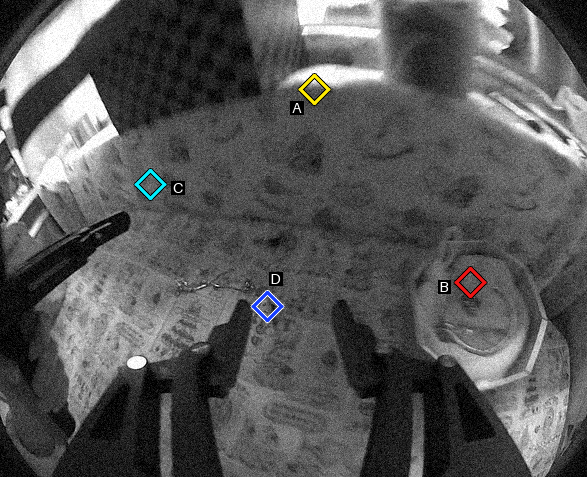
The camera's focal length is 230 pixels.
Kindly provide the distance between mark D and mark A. around 16.9 cm
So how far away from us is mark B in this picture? around 14.2 cm
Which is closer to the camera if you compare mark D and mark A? mark A
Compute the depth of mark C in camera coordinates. around 24.6 cm
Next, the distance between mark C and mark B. around 37.0 cm
